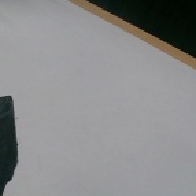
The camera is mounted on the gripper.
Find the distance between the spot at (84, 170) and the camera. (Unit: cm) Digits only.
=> 23.2
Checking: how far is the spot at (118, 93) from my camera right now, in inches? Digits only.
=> 13.2
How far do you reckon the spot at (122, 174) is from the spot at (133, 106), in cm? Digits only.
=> 10.1
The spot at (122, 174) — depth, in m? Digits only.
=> 0.240
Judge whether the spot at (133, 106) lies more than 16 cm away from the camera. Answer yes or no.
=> Yes.
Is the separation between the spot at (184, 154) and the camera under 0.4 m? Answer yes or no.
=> Yes.
